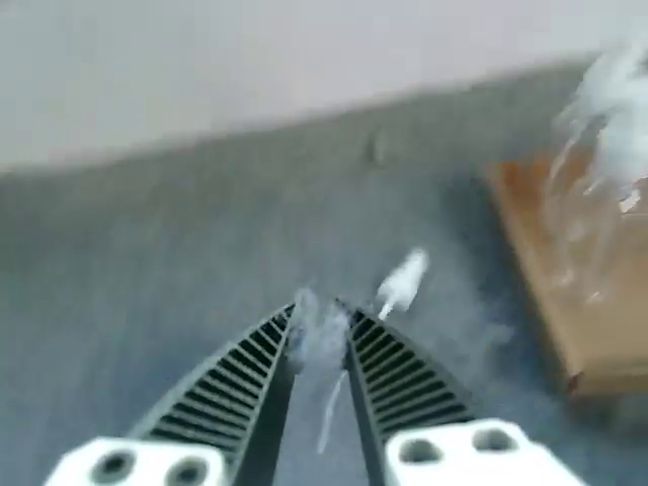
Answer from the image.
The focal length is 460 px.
The distance from the camera to point (203, 405) is 3.6 inches.
The distance from the box at (587, 324) to point (122, 179) is 16.5 inches.
From point (389, 59) to point (359, 30) it is 1.5 inches.
